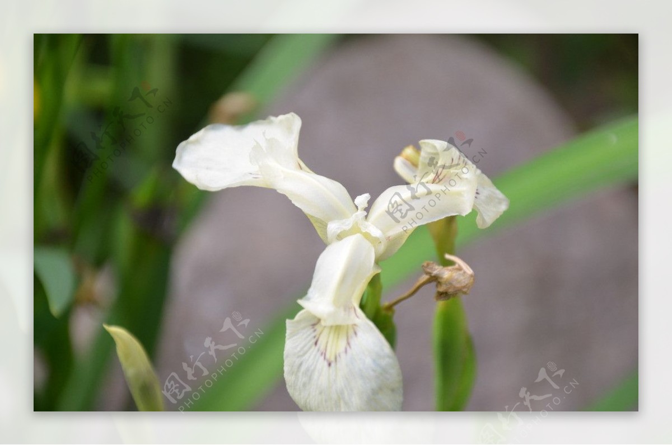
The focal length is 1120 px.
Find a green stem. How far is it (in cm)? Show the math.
Location: (451, 334)
Edges: (443, 218), (456, 409)
Size in the image = √((456 - 443)² + (409 - 218)²) = 191 px
Physical size ≈ 5.4 cm
Depth = focal length × physical size / size in the image = 1120 × 5.4 / 191 = 31.7 cm
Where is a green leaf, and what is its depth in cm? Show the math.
Location: (527, 200)
Edges: (198, 405), (635, 130)
Size in the image = √((635 - 198)² + (405 - 130)²) = 516 px
Physical size ≈ 15.5 cm
Depth = focal length × physical size / size in the image = 1120 × 15.5 / 516 = 33.6 cm
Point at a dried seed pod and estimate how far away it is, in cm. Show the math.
Location: (450, 277)
Edges: (423, 270), (473, 284)
Size in the image = √((473 - 423)² + (284 - 270)²) = 52 px
Physical size ≈ 1.4 cm
Depth = focal length × physical size / size in the image = 1120 × 1.4 / 52 = 30.2 cm
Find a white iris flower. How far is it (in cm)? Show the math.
Location: (350, 253)
Edges: (296, 116), (393, 408)
Size in the image = √((393 - 296)² + (408 - 116)²) = 308 px
Physical size ≈ 8.4 cm
Depth = focal length × physical size / size in the image = 1120 × 8.4 / 308 = 30.5 cm
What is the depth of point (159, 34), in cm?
34.1
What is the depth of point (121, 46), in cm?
34.2
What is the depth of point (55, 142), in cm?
34.1
